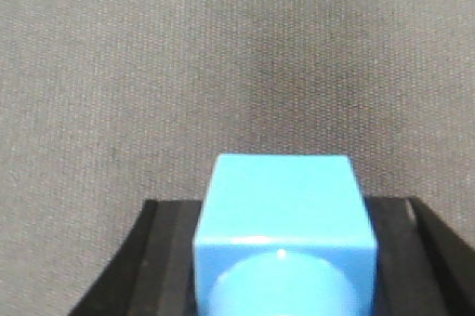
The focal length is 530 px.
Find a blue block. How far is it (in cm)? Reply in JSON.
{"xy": [286, 241], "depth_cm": 8.1}
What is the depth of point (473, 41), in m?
0.24
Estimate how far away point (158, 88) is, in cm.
23.9
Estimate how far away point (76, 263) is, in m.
0.22
